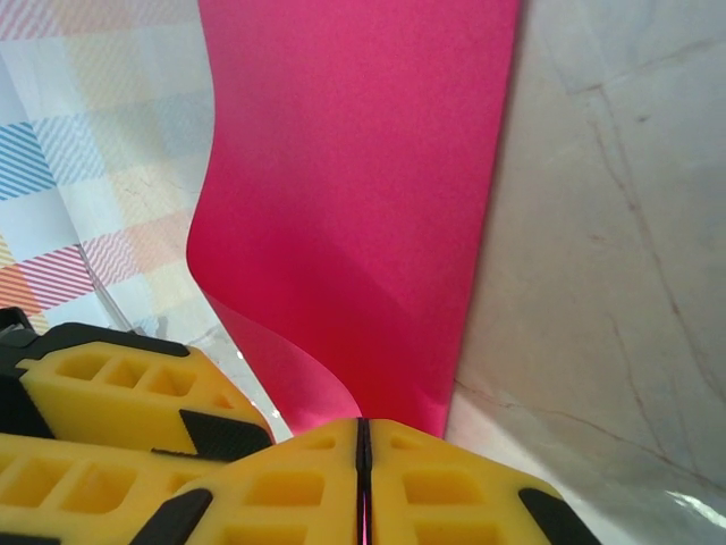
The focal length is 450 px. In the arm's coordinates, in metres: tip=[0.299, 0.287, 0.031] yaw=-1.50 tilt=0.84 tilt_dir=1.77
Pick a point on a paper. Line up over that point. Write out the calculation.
Paper: pixel (363, 170)
Going straight down, the gripper lands at: (423, 396)
Offset right in the image ≈ -0.019 m
Offset up in the image ≈ 0.049 m
Image right, in the arm's axes = (cos(yaw), sin(yaw)) = (cos(-1.50), sin(-1.50)) = (0.071, -0.997)
Image up, in the arm's axes = (-sin(yaw), cos(yaw)) = (0.997, 0.071)
Move = offset right * image right + offset up * image up = -0.019 * (0.071, -0.997) + 0.049 * (0.997, 0.071) = (0.048, 0.022) m
New position = tip + move = (0.299, 0.287) + (0.048, 0.022) = (0.347, 0.309) m
Distance to move = sqrt(0.048^2 + 0.022^2) = 0.053 m
Already lined up (within 0.02 m)? 0.053 >= 0.02, so no
